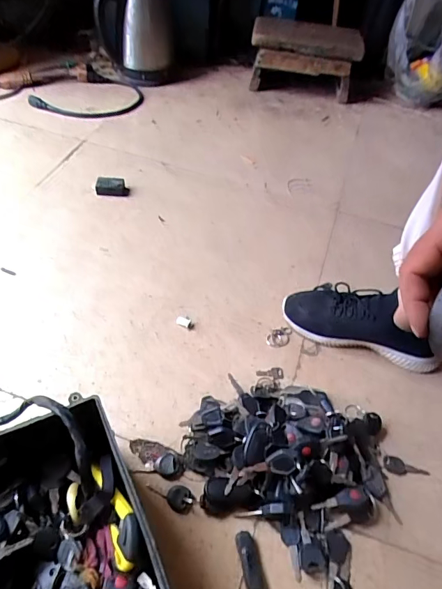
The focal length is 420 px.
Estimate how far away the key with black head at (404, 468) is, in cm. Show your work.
Edges: (385, 455), (428, 475)
Actual span: about 6.3 cm
Span in the image = sqrt((428 - 385)^2 + (475 - 455)^2) = 47 px
Depth = focal length * actual span / span in the image = 420 * 6.3 / 47 = 56.3 cm
